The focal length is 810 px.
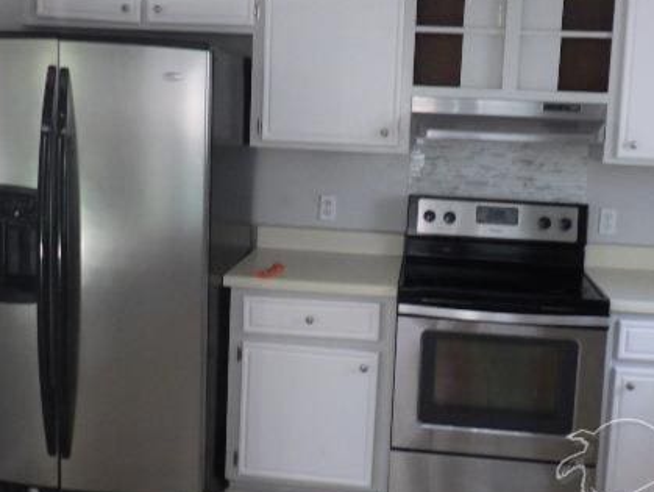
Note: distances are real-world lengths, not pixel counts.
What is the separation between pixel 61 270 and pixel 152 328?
35 cm

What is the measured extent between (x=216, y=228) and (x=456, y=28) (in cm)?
118

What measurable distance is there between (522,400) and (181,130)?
1476 millimetres

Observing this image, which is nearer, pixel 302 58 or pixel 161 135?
pixel 161 135

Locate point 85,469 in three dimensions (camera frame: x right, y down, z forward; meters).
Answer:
(-0.83, 0.77, 2.82)

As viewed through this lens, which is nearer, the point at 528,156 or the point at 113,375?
the point at 113,375

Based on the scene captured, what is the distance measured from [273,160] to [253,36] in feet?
1.83

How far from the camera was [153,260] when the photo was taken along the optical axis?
268 centimetres

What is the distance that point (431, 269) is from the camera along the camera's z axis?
3.16m

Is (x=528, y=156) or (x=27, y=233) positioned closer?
(x=27, y=233)

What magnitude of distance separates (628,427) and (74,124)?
2.14 meters

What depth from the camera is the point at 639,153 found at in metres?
2.97

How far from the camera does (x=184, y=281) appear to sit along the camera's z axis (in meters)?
2.70

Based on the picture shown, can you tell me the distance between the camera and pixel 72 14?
317cm

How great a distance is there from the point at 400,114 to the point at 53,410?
5.34 ft

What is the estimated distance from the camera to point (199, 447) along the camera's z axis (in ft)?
9.22

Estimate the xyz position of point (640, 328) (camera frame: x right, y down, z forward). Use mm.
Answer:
(1073, 282, 2758)

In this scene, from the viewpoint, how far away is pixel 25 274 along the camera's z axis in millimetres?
2714

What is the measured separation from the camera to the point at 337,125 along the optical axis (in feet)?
10.1

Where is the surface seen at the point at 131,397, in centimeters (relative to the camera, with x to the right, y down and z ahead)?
(-66, 51, 278)

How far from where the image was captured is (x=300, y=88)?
308 cm
